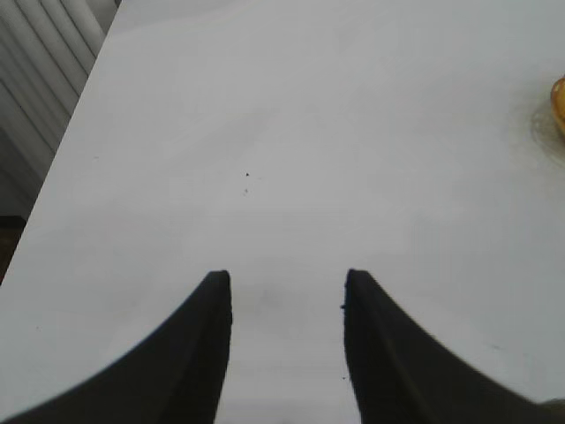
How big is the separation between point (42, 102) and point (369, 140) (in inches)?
23.23

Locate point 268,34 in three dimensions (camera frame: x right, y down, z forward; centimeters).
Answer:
(-2.5, -21.4, 59.1)

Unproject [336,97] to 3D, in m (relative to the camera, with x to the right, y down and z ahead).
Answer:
(0.054, -0.115, 0.511)

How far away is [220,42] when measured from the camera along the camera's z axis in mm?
589

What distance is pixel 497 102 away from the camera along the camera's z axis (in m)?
0.485

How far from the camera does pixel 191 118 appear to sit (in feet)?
1.671

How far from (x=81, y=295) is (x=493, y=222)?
36.0cm

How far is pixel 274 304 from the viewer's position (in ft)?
1.218

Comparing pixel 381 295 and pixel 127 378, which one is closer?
pixel 127 378

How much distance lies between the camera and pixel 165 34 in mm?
607

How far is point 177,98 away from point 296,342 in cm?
31.9

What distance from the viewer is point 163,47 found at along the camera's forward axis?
590 millimetres

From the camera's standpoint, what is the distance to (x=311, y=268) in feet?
1.268

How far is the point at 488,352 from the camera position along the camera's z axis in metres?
0.338

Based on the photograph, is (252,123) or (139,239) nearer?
(139,239)

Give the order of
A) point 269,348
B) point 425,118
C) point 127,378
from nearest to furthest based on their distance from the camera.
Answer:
point 127,378, point 269,348, point 425,118

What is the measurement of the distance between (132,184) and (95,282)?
4.23 inches

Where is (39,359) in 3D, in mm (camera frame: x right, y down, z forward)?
(-196, 126, 363)

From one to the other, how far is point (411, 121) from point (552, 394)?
0.275 meters

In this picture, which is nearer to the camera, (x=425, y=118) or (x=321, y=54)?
(x=425, y=118)

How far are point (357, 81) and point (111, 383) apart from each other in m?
0.495

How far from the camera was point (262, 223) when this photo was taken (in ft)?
1.372

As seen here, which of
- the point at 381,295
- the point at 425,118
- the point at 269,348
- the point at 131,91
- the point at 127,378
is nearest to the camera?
the point at 127,378
